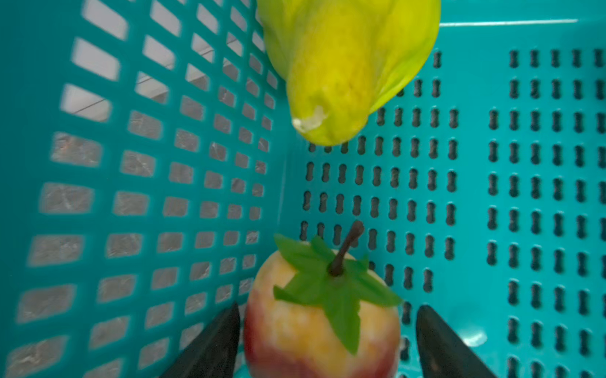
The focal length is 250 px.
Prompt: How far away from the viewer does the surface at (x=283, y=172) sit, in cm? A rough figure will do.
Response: 14cm.

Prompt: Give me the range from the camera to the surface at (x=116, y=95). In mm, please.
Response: 70mm.

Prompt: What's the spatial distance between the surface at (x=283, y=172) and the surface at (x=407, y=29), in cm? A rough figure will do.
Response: 8cm.

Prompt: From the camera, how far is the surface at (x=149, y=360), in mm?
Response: 87mm.

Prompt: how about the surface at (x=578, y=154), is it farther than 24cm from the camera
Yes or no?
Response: No.

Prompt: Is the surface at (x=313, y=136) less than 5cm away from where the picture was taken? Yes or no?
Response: No.

